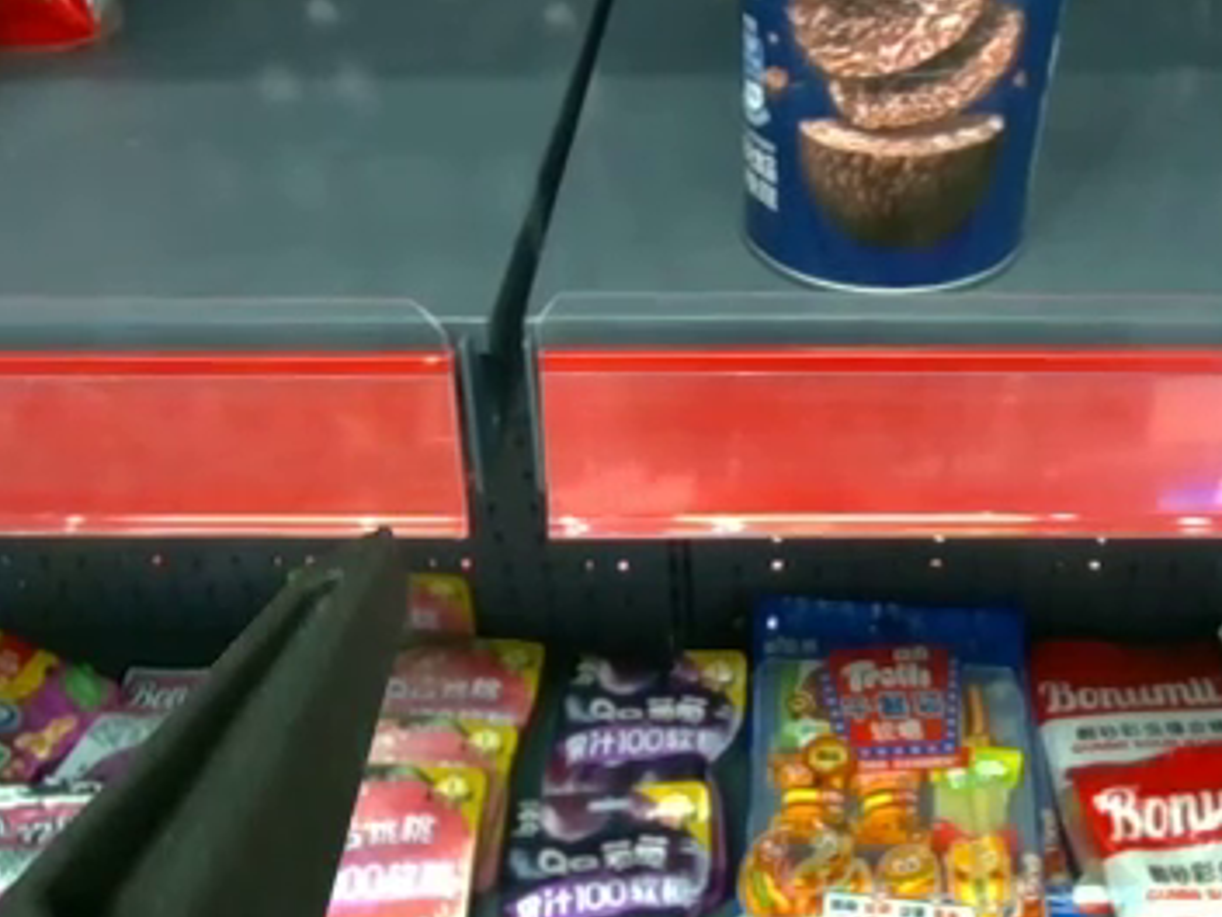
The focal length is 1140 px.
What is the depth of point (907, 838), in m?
0.580
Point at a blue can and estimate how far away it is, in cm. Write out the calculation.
Pixel: (893, 67)
Edge pixels: (748, 137), (1036, 137)
Size in the image = 1036 − 748 = 288 px
Real size ≈ 6.6 cm
Distance from the camera = focal length × real size / size in the image = 1140 × 6.6 / 288 = 26.1 cm
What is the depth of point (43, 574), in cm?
69.8
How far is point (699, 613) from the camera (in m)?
0.692
